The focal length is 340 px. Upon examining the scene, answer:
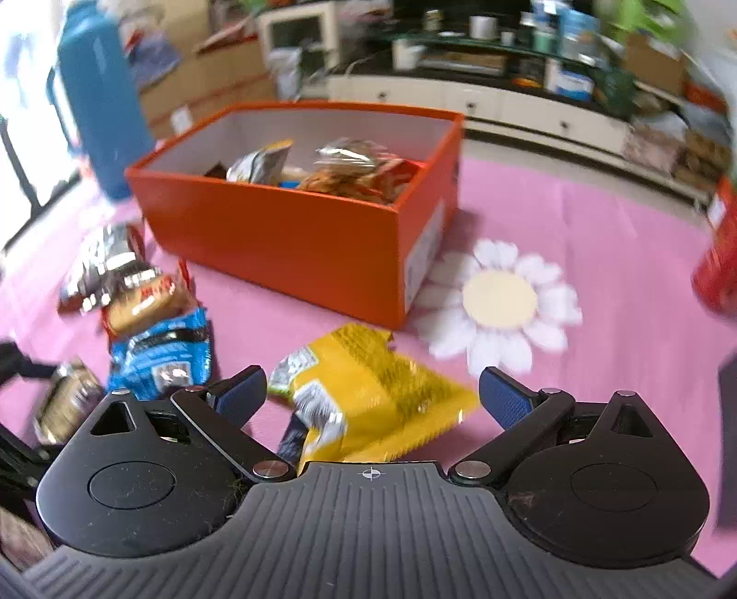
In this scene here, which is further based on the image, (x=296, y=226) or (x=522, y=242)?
(x=522, y=242)

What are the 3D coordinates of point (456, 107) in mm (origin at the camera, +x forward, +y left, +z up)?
(1300, -342, 777)

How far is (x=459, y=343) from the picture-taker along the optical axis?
8.76 inches

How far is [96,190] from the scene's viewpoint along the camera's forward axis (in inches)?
18.67

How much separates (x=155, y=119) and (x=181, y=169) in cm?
122.8

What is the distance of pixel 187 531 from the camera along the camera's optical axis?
0.039m

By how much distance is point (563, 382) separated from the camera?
19.5 centimetres

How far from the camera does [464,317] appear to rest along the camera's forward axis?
23.7cm

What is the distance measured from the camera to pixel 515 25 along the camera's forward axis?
113.4 centimetres

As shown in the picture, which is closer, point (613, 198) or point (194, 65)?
point (613, 198)

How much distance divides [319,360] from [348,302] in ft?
0.226

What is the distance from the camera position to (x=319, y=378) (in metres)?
0.160

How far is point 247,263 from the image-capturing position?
0.251 meters

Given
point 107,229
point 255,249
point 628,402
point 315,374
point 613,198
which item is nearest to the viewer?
point 628,402

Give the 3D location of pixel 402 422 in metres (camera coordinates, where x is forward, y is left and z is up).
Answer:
(0.147, -0.012, -0.061)

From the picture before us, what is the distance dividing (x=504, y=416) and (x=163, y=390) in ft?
0.653

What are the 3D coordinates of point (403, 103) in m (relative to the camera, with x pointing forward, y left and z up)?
(1.381, -0.123, 0.827)

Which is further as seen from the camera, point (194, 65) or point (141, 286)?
point (194, 65)

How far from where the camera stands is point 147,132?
42.6 centimetres

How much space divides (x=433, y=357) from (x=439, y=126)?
0.202 m

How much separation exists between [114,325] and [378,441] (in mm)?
235

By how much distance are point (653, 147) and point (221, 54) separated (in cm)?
191.3

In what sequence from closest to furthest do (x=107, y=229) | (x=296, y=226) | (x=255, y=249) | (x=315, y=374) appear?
(x=315, y=374), (x=296, y=226), (x=255, y=249), (x=107, y=229)
